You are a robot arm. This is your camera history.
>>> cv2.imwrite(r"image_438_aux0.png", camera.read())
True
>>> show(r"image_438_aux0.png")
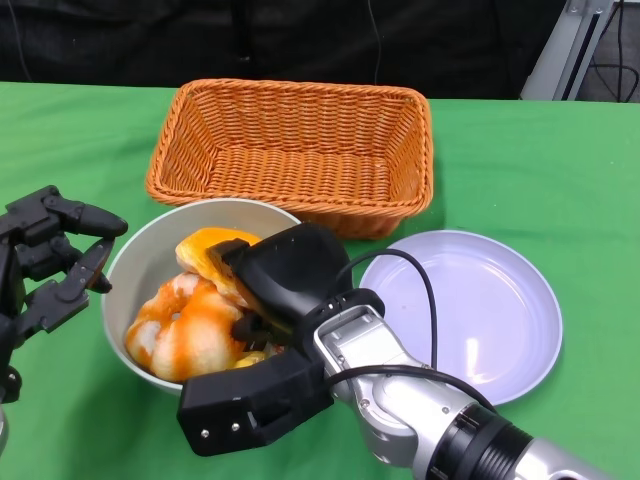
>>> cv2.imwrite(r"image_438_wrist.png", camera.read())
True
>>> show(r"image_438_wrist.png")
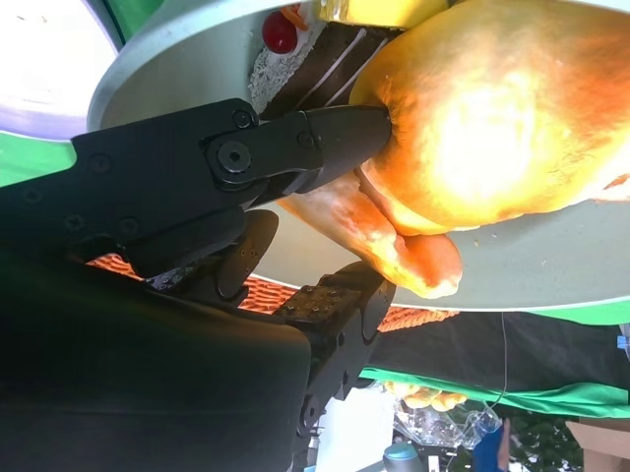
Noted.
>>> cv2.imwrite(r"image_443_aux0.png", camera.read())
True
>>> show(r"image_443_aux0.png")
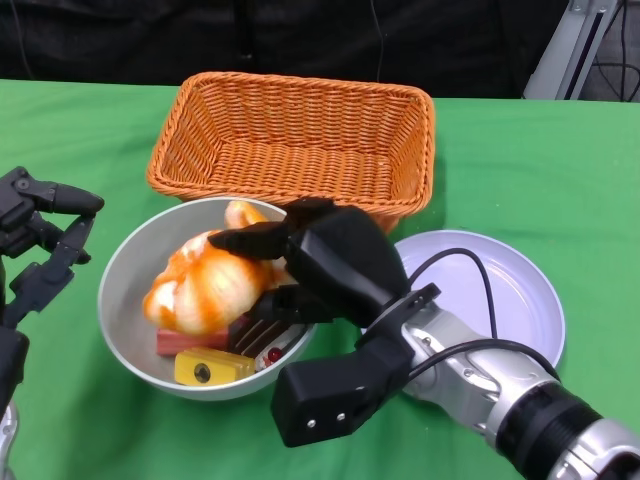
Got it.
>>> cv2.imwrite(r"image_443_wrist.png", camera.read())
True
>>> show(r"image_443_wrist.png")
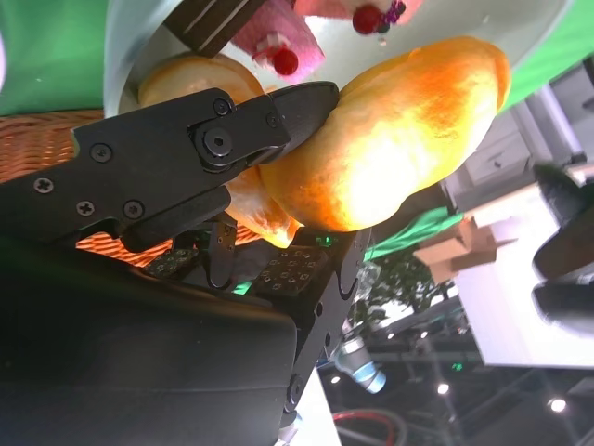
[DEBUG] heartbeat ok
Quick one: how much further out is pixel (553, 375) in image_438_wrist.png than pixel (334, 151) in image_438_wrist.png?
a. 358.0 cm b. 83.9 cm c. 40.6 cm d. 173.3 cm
b. 83.9 cm
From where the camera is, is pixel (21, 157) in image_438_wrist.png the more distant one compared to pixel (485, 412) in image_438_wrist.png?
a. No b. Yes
a. No
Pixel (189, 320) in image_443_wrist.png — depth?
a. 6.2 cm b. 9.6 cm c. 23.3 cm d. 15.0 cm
a. 6.2 cm
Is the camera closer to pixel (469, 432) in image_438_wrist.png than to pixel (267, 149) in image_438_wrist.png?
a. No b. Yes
a. No
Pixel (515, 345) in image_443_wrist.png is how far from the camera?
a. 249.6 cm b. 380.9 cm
a. 249.6 cm
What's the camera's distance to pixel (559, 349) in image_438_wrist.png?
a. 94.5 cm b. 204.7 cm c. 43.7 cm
a. 94.5 cm
